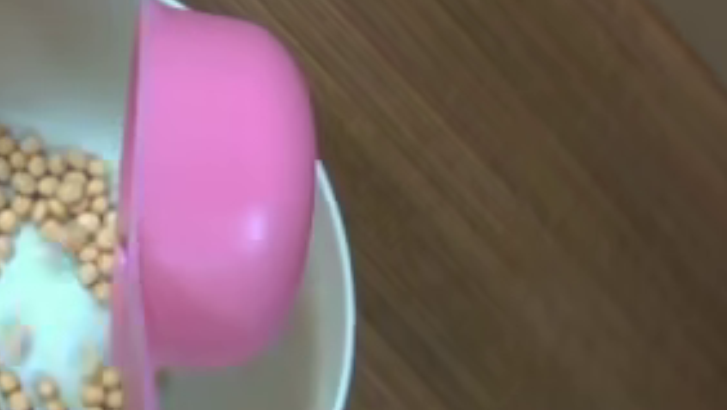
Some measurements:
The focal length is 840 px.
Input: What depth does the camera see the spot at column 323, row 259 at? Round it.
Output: 9 inches, roughly.
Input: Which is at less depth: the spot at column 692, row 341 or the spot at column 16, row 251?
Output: The spot at column 16, row 251 is nearer.
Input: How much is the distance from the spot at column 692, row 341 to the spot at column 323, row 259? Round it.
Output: That's roughly 10 inches.
